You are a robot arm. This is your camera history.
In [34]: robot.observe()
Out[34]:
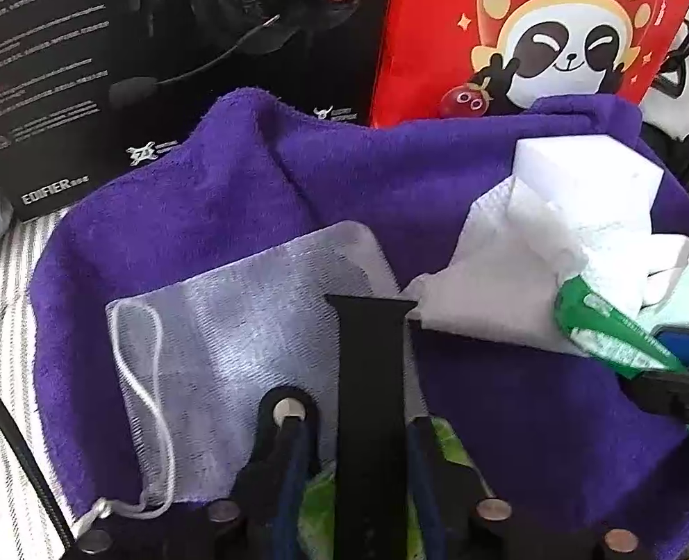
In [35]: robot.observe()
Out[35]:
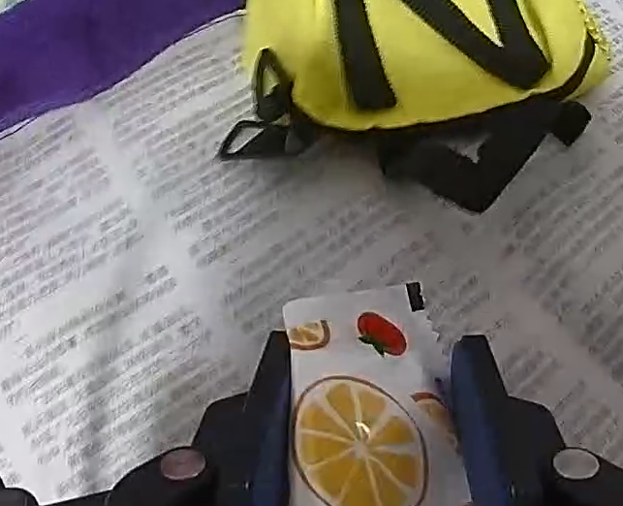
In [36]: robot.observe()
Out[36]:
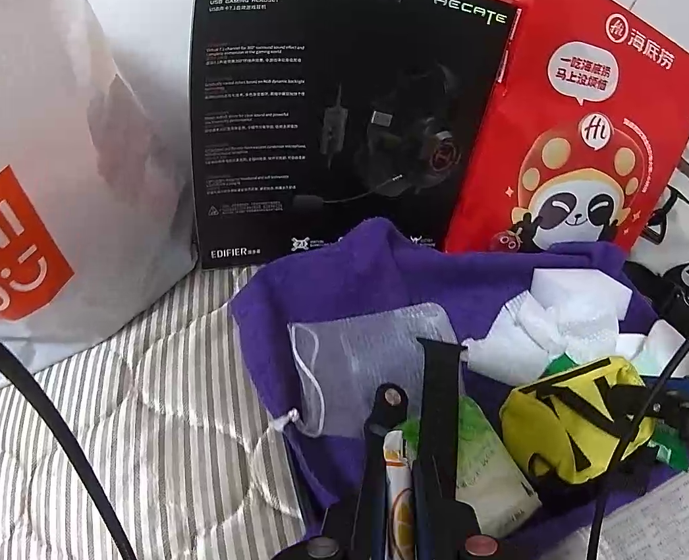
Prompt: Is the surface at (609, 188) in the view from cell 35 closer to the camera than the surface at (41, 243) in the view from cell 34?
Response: Yes.

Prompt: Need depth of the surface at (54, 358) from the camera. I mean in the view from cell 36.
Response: Approximately 0.232 m.

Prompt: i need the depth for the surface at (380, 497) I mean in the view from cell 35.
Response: Approximately 0.092 m.

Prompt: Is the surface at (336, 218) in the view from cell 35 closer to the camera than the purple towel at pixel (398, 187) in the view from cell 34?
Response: Yes.

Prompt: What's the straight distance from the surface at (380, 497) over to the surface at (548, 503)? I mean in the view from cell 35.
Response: Approximately 0.029 m.

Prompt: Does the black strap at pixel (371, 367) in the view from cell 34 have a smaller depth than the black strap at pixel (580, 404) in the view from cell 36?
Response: Yes.

